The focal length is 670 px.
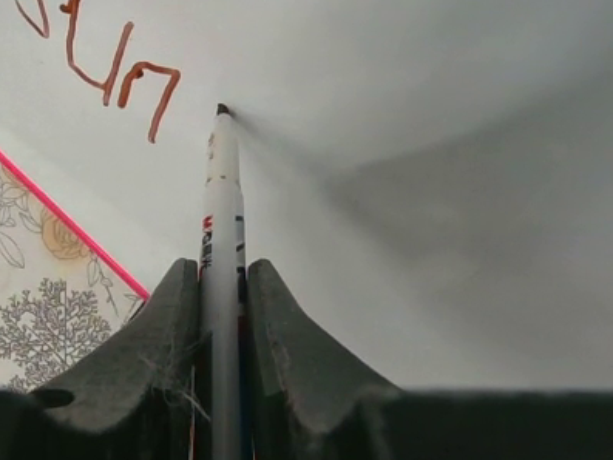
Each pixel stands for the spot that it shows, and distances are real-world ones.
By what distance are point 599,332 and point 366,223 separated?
0.062m

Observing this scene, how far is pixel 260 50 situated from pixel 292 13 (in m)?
0.015

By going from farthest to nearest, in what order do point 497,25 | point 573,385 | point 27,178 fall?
point 27,178 → point 573,385 → point 497,25

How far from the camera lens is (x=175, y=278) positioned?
127 millimetres

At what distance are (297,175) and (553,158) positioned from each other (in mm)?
69

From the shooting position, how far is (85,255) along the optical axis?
301mm

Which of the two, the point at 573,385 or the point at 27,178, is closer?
the point at 573,385

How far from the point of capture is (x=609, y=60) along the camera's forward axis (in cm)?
12.7

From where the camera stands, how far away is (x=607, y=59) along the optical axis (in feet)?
0.416

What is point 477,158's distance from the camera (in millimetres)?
155

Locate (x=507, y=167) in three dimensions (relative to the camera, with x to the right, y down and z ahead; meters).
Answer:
(0.044, -0.014, 0.153)

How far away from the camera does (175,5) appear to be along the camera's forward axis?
17.2 cm

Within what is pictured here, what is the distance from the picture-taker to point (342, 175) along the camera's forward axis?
0.591 feet

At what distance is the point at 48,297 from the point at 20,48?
0.126m

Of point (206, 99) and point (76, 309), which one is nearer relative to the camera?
point (206, 99)

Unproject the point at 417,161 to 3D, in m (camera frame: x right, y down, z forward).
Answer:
(0.026, -0.017, 0.165)

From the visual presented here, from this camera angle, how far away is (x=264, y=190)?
0.652 feet
